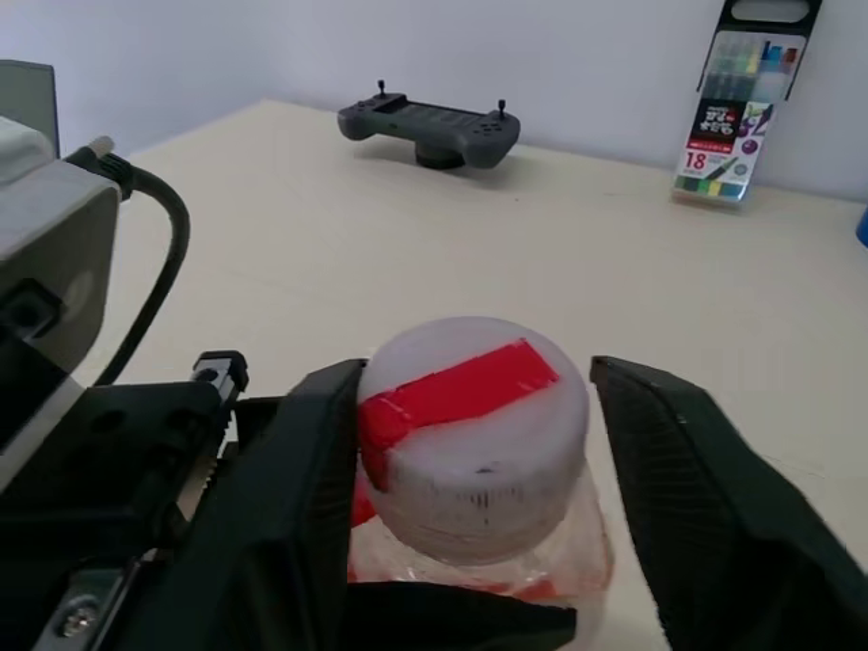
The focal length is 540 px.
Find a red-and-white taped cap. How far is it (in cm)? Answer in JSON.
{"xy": [475, 403], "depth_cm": 8.8}
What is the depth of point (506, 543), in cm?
8.7
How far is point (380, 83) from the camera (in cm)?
62.4
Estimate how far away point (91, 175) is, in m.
0.091
